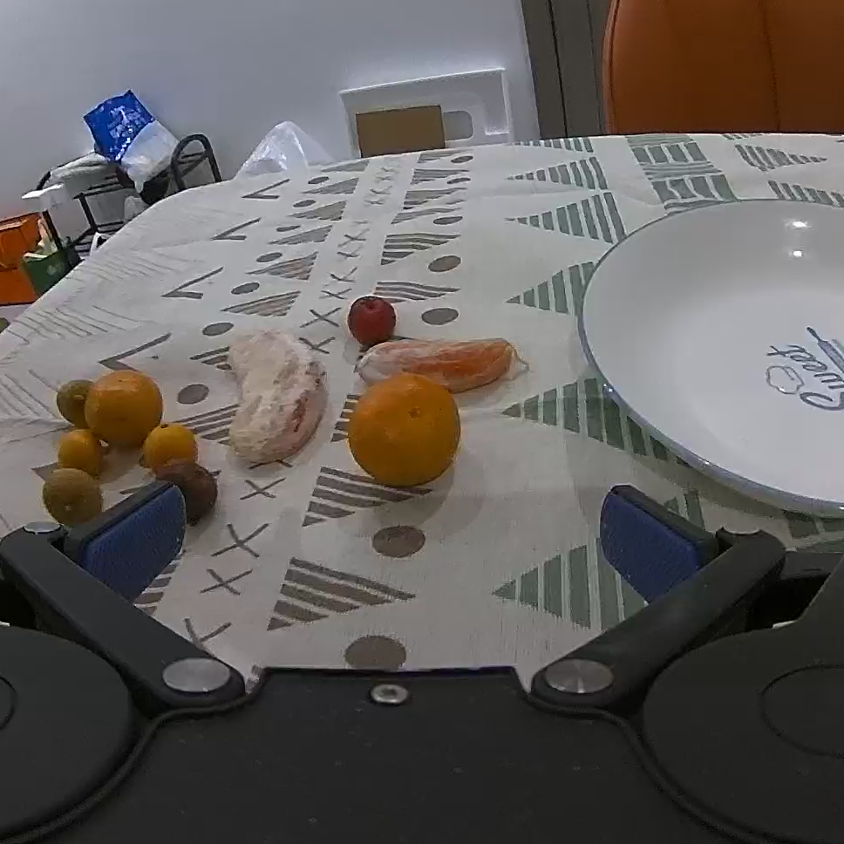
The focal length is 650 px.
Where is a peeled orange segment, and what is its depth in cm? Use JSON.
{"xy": [459, 364], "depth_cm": 27.8}
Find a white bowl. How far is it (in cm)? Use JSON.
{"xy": [818, 357], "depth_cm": 24.1}
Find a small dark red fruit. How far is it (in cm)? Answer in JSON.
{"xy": [372, 317], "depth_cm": 32.1}
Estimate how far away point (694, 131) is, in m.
0.651
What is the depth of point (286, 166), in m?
1.689
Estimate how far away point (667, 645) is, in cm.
6.0
